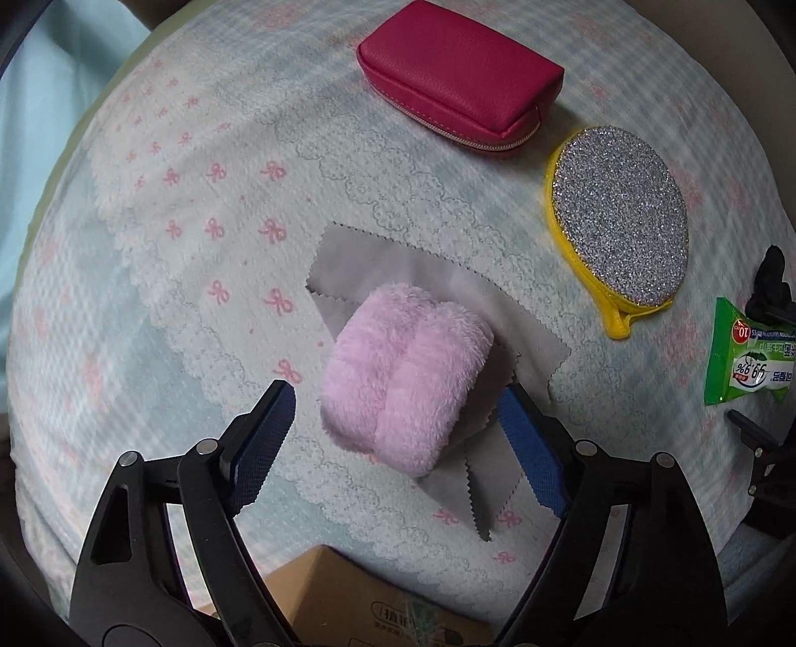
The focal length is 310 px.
Input: Is the pink plush roll at [407, 360] more than 11 cm wide, edge to edge?
Output: Nope.
Input: Along the viewing direction, how far away is the pink plush roll at [407, 360]? (Unit: centimetres) Tell me briefly.
Output: From the viewpoint of this photo, the pink plush roll at [407, 360] is 10.0 cm away.
